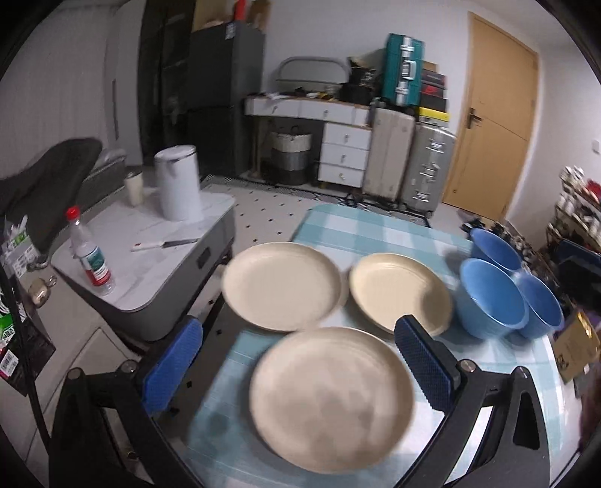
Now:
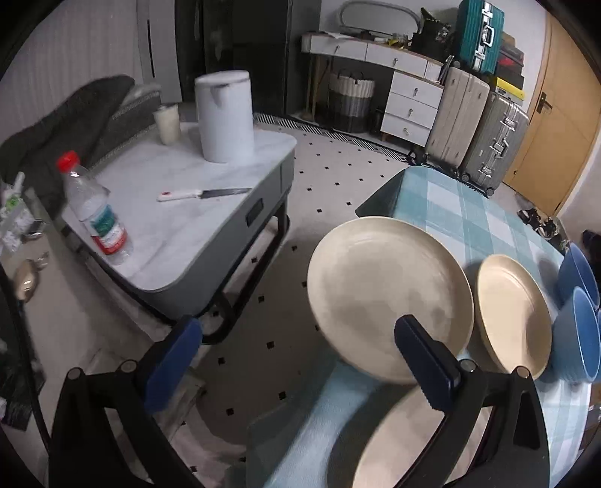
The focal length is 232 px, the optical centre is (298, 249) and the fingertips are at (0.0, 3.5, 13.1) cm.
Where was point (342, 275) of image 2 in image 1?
[247, 279]
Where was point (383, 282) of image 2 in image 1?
[276, 280]
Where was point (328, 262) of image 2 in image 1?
[238, 273]
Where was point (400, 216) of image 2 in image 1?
[297, 241]
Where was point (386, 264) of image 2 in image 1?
[280, 271]
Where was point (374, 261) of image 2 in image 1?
[271, 270]
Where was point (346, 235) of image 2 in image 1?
[250, 256]
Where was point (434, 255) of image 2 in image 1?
[316, 261]
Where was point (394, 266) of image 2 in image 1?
[285, 272]
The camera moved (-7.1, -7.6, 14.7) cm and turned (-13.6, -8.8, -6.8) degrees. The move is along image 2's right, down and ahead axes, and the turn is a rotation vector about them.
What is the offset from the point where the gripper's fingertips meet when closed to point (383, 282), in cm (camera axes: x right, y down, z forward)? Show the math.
Match in image 1: (276, 280)
Lens distortion: too large to triangulate
Depth by eye ≈ 23.6 cm
Right of the camera ≈ 9.2 cm
Down from the camera ≈ 3.5 cm
From the fingertips = (right, down, depth) - fingertips = (9.2, 3.5, 23.6) - (0.0, 3.5, 13.1) = (9.2, 0.0, 10.5) cm
Would closing now pinch that exact spot? no
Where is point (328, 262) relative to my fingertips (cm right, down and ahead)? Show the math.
Match in image 1: (238, 273)
Lens distortion: too large to triangulate
Depth by eye ≈ 23.4 cm
Right of the camera = (x - centre x) × depth / focal length = (328 - 298) × 23.4 / 232 = 3.0 cm
Down from the camera = (y - centre y) × depth / focal length = (262 - 249) × 23.4 / 232 = 1.3 cm
From the fingertips = (right, down, depth) - fingertips = (3.0, 1.3, 23.4) - (0.0, 3.5, 13.1) = (3.0, -2.2, 10.3) cm
Would closing now pinch that exact spot? no
